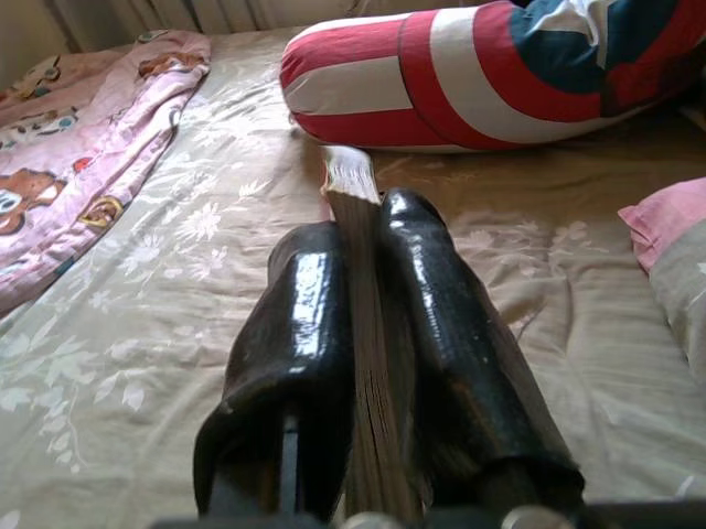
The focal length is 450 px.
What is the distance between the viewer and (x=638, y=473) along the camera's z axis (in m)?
0.354

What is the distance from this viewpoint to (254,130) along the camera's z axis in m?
0.925

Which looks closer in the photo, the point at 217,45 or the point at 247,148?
the point at 247,148

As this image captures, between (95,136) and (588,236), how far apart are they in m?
1.006

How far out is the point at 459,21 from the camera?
0.618 metres

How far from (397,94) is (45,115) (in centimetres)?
96.3

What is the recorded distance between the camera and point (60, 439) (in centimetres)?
47.9

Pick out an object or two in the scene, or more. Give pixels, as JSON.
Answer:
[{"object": "thin book", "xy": [360, 332]}]

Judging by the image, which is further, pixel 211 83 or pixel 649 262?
pixel 211 83

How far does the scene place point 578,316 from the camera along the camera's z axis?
48.0 centimetres

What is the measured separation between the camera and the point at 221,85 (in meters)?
1.133

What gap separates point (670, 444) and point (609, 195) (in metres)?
0.346

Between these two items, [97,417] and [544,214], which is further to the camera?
[544,214]

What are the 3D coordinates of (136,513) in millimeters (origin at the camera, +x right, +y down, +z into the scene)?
(-195, 236, 410)

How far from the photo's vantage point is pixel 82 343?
0.574 meters

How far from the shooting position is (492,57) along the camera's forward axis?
58.9cm

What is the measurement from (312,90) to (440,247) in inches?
27.81

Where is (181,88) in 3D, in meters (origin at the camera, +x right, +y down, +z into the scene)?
(-0.398, -0.415, 1.065)
